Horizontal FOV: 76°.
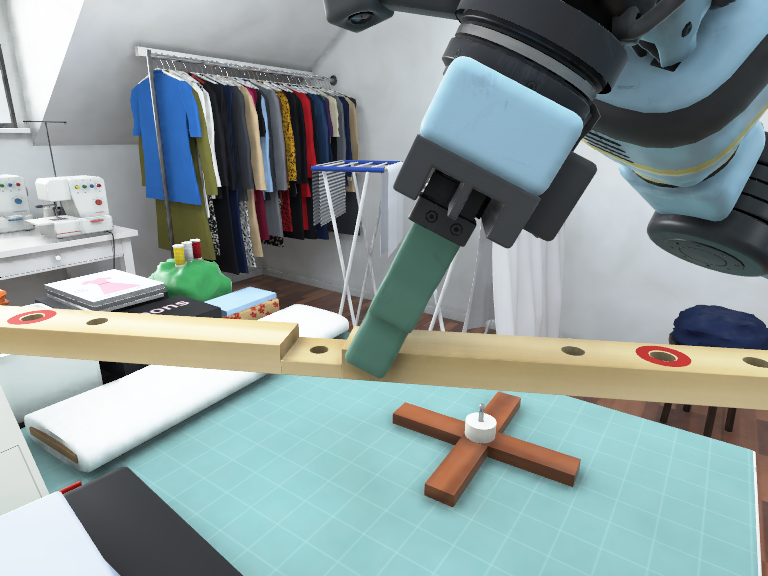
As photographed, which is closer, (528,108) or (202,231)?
(528,108)

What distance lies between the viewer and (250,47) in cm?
307.2

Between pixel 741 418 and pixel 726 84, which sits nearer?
pixel 726 84

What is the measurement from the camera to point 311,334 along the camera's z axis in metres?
1.106

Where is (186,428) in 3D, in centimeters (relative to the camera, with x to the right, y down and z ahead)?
(-33.4, 23.7, 82.7)

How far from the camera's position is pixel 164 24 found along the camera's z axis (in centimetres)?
256.9

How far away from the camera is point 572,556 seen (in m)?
0.584

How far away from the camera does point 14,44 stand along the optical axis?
269.5 cm

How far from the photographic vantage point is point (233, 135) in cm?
270.9

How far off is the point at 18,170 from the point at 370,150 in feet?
7.056

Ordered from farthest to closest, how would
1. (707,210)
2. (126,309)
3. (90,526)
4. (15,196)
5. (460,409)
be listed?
(15,196)
(126,309)
(460,409)
(90,526)
(707,210)

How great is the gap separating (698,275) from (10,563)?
2903mm

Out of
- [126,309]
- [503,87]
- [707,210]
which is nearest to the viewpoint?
[503,87]

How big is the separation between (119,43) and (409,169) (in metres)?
2.996

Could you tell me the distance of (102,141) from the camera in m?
3.147

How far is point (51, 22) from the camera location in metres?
2.420

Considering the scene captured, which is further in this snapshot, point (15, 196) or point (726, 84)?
point (15, 196)

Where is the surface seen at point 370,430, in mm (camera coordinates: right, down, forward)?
(-23, 241, 827)

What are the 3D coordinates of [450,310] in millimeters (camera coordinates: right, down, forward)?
(470, 159, 3458)

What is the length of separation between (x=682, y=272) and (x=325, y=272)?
253.7 centimetres

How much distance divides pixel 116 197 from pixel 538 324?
283.7cm

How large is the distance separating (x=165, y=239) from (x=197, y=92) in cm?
88.5

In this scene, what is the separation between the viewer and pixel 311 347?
0.256 meters
